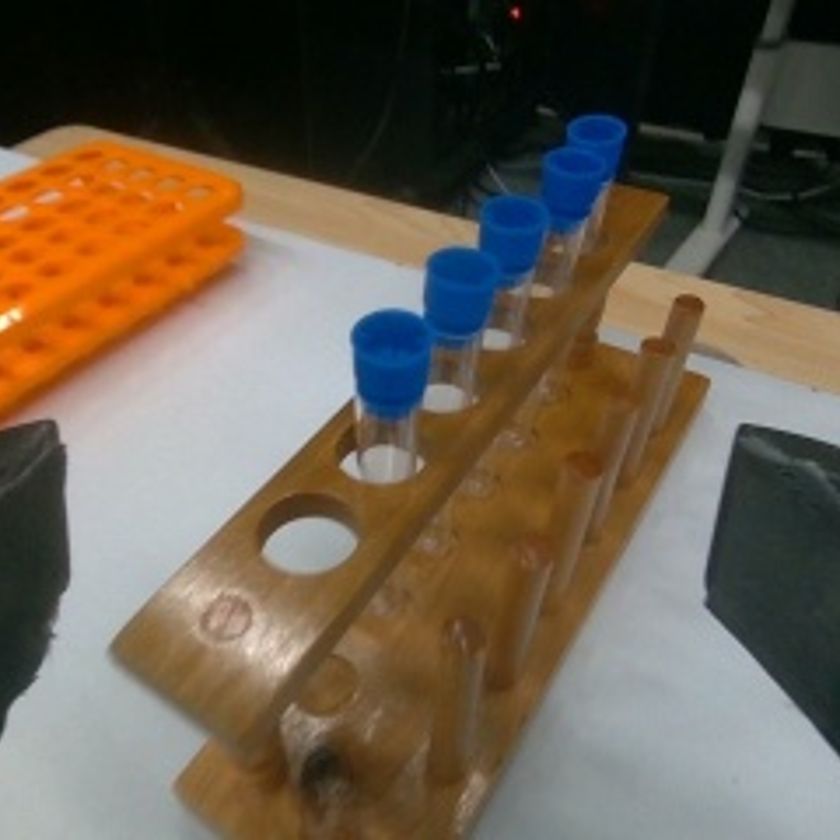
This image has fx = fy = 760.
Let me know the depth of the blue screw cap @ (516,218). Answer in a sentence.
In camera coordinates, the blue screw cap @ (516,218) has a depth of 19 cm.
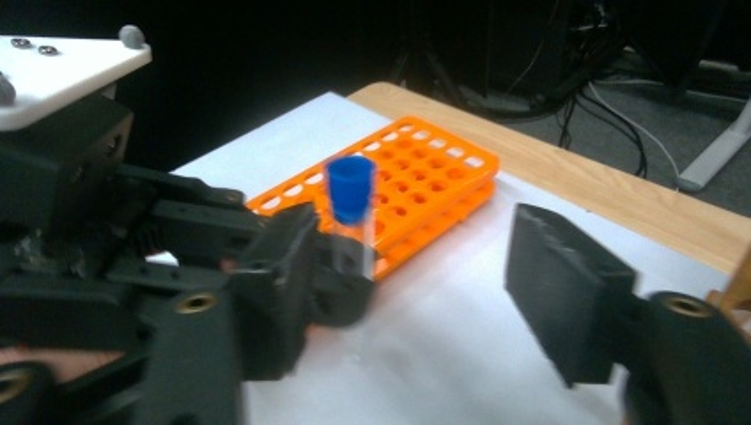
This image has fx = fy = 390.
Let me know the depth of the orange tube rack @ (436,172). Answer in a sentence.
In camera coordinates, the orange tube rack @ (436,172) has a depth of 33 cm.
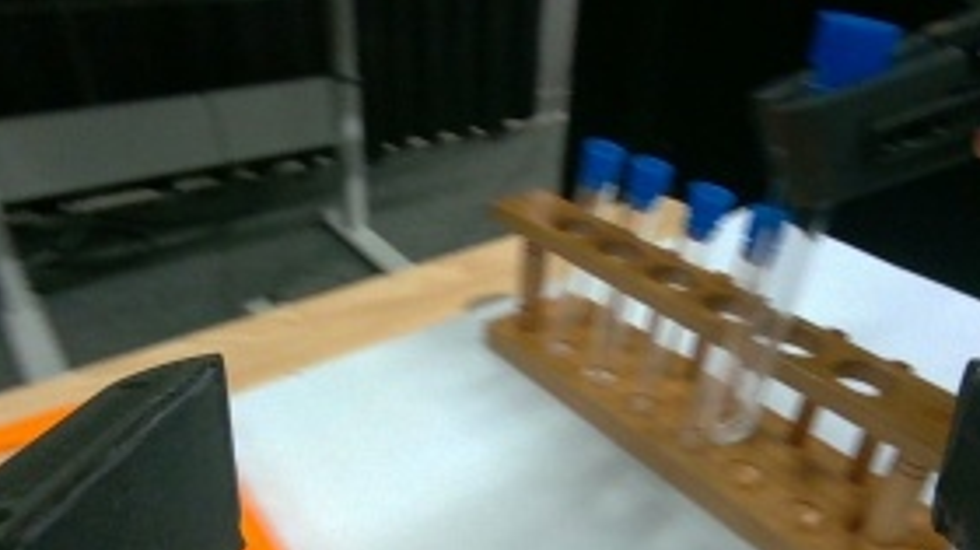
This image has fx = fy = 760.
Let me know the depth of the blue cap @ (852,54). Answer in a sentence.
In camera coordinates, the blue cap @ (852,54) has a depth of 17 cm.
